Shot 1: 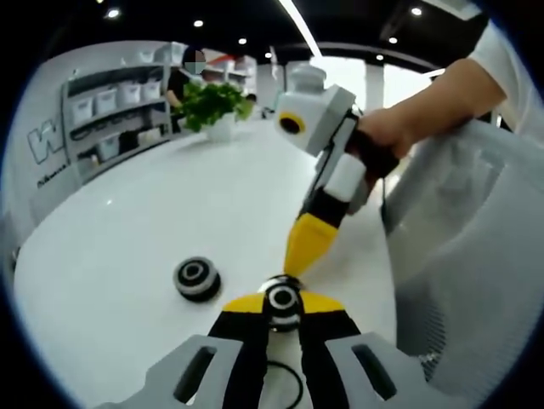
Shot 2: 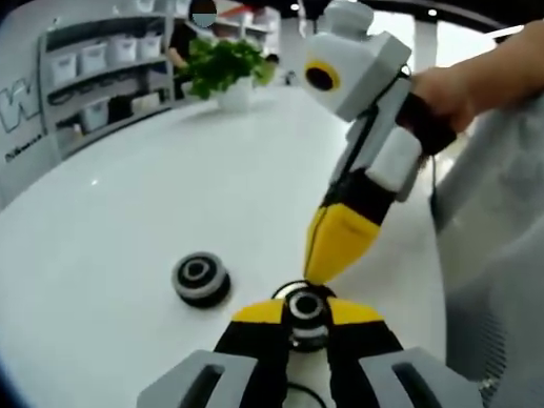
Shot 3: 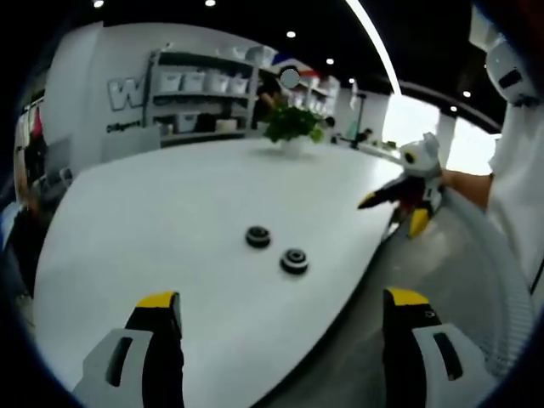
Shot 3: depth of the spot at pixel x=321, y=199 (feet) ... 1.7
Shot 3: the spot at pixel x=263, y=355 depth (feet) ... 0.5
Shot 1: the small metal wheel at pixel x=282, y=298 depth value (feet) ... 0.4
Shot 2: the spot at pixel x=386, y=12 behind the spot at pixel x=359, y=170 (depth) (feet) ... 9.8
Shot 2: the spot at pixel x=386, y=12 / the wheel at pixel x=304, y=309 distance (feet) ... 18.9
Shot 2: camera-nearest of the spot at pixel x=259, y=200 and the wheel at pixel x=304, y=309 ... wheel at pixel x=304, y=309
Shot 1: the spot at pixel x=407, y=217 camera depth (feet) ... 0.7
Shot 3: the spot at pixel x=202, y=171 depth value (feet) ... 2.0
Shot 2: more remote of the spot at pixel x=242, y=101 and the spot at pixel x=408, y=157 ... spot at pixel x=242, y=101
